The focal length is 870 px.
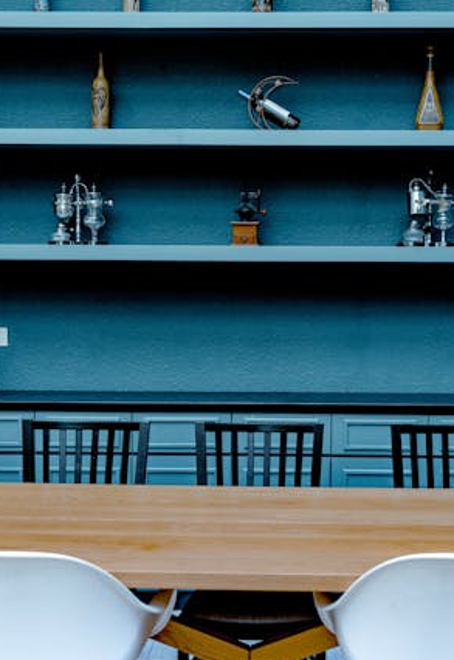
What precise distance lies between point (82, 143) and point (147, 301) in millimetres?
779

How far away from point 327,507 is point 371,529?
23 cm

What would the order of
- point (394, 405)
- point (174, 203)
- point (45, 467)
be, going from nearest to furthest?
point (45, 467), point (394, 405), point (174, 203)

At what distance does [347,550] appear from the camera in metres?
1.74

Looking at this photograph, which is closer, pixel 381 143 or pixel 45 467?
pixel 45 467

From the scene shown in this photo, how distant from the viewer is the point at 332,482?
3471 mm

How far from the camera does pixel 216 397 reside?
3716 millimetres

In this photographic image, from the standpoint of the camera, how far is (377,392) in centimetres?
397

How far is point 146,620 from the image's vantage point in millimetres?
1678

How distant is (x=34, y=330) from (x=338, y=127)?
1.68 meters

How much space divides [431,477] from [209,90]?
2.23 metres

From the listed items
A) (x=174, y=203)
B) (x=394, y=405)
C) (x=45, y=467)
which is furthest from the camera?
(x=174, y=203)

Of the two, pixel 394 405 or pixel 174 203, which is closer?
pixel 394 405

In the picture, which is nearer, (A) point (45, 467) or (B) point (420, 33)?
(A) point (45, 467)

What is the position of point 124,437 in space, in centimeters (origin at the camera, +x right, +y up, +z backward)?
(-30, -32, -259)

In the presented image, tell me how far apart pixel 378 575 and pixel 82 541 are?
26.7 inches

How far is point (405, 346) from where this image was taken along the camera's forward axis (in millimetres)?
3981

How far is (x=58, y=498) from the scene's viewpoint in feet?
7.44

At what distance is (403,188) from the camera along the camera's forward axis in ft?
13.0

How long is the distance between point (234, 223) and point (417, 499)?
180cm

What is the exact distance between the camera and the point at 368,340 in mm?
3990

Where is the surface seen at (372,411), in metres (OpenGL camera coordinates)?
(0.58, -0.33, -3.45)

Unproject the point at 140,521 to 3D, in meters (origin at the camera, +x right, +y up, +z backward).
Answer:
(-0.20, -0.44, -2.01)
